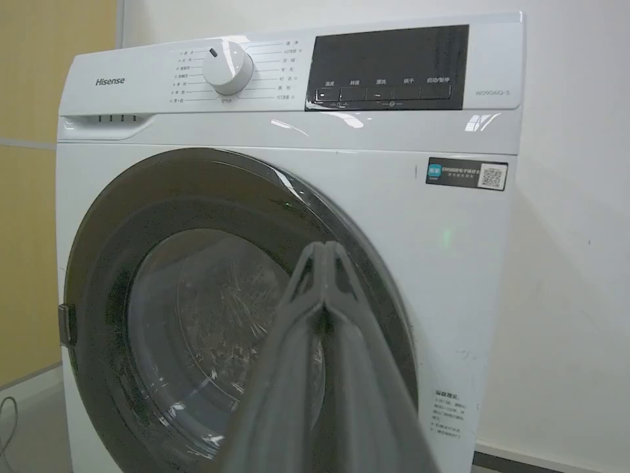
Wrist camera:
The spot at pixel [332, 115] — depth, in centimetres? Approx. 32.7 centimetres.
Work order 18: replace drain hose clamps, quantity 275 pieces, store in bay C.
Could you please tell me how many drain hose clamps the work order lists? The work order lists 275 pieces.
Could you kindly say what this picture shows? It shows a robot gripper in front of a white Hisense front-loading washing machine.
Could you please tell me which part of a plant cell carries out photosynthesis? The chloroplast
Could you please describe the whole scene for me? A white front-loading washing machine stands against a pale wall, with a control panel along its top and a round, dark-rimmed door below. A grey gripper reaches in from the bottom of the view, and a yellowish panel is visible on the left.
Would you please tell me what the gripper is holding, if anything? The gripper does not appear to be holding anything.
